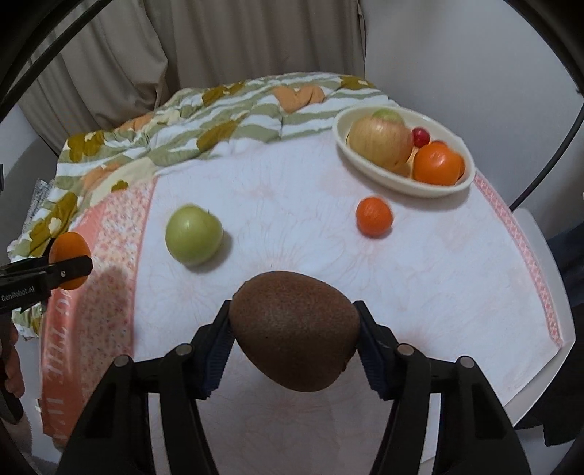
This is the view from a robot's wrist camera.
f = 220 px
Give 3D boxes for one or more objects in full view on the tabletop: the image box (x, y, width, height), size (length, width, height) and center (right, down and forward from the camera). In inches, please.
- green apple: [165, 204, 58, 62]; [1.7, 1.7, 1.9]; [-3.3, 0.2, 7.4] in

